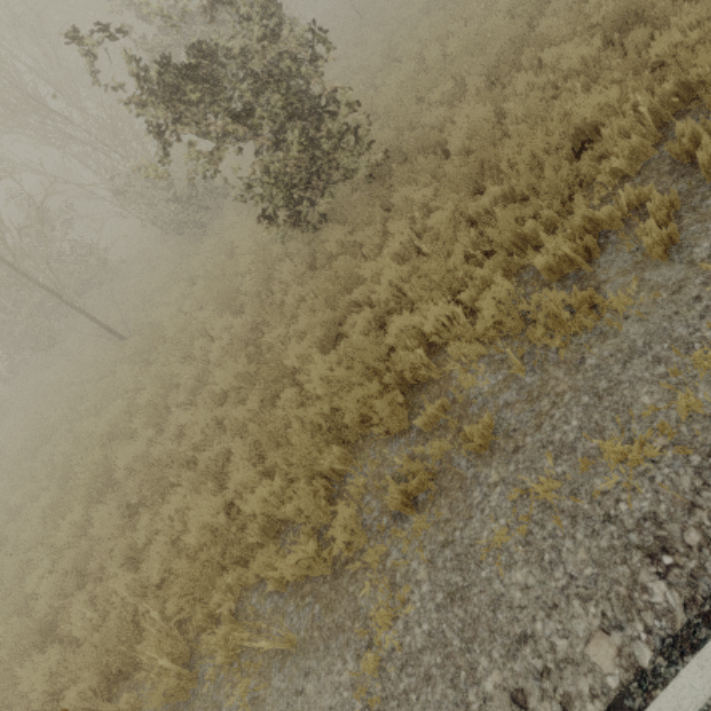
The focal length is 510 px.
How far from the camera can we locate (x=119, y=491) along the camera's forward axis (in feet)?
32.2

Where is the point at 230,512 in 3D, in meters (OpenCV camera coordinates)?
(-1.51, 1.91, 6.93)

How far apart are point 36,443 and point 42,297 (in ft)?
24.5

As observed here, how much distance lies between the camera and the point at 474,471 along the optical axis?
4.72m

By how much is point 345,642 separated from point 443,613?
1.02 m

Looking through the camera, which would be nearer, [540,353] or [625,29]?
[540,353]

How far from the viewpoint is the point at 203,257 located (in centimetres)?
1468

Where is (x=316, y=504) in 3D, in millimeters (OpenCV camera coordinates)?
(-362, 1516, 5660)

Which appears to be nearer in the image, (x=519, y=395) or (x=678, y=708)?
(x=678, y=708)

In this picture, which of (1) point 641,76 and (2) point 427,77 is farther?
(2) point 427,77

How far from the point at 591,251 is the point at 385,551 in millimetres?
3560

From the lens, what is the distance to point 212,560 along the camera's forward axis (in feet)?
20.9

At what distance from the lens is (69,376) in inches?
673

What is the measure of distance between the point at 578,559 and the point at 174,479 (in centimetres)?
594

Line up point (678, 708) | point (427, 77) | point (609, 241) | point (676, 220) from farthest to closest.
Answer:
1. point (427, 77)
2. point (609, 241)
3. point (676, 220)
4. point (678, 708)

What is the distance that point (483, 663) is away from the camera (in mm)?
3802

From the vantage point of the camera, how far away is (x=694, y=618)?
297 centimetres

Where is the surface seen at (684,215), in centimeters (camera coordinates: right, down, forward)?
(317, -134, 448)

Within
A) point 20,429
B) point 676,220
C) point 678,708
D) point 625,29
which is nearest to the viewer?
point 678,708

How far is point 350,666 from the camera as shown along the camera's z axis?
4592 millimetres

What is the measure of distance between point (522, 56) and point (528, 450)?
774 centimetres

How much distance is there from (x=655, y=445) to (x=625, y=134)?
3.88 meters

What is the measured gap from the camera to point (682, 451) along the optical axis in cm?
345
